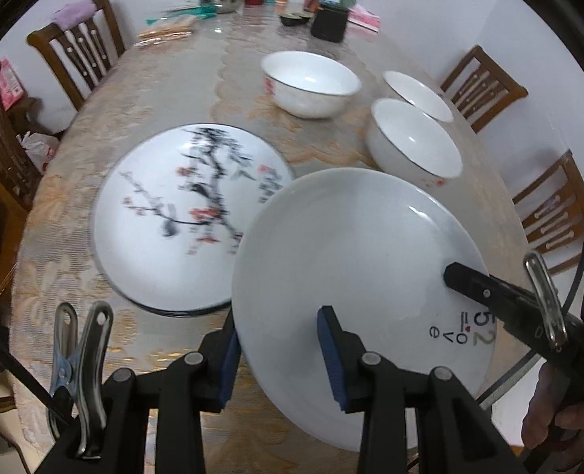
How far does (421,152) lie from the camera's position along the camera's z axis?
0.28m

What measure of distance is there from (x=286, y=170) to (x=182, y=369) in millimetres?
170

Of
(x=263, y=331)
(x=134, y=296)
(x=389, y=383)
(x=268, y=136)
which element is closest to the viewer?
(x=389, y=383)

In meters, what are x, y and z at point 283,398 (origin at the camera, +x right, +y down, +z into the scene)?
(-0.003, 0.072, 0.092)

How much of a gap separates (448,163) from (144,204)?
338 millimetres

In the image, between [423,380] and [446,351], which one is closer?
[423,380]

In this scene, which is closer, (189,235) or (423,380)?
(423,380)

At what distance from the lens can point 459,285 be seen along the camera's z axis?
13.4 cm

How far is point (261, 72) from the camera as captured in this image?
34.1 centimetres

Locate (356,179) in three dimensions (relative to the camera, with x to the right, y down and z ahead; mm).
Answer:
(42, -38, 154)

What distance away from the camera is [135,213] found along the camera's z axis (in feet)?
0.62

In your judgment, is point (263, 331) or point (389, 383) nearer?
point (389, 383)

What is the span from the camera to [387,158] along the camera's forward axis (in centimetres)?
23.2

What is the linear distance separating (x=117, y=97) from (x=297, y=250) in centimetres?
40.1

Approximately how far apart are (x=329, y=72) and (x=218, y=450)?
45.0cm

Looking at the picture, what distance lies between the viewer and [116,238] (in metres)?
0.17

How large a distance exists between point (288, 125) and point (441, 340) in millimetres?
280

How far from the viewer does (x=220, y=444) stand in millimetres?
137

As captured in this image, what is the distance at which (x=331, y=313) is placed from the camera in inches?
4.32

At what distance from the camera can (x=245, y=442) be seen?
0.467ft

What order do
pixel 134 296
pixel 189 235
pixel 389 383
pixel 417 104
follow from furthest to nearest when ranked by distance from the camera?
pixel 417 104 > pixel 189 235 > pixel 134 296 > pixel 389 383

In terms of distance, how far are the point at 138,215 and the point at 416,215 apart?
0.758 ft

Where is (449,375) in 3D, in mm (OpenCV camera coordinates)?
(55, 46, 61)
